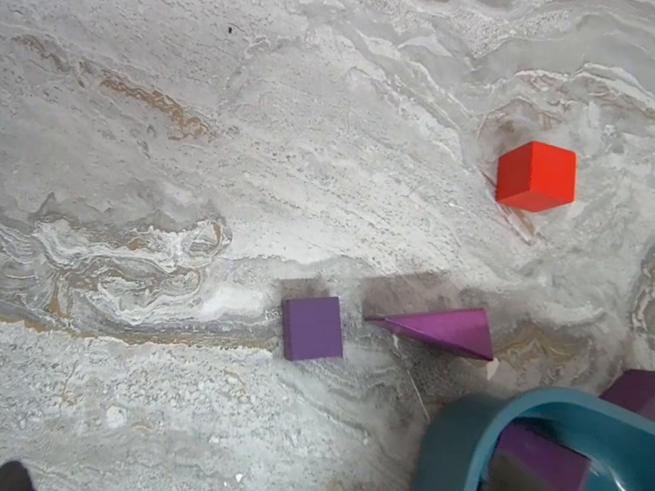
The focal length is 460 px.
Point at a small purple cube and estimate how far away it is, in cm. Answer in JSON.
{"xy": [313, 330], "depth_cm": 24.0}
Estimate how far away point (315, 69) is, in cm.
28.3
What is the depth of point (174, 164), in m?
0.258
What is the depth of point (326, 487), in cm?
24.0
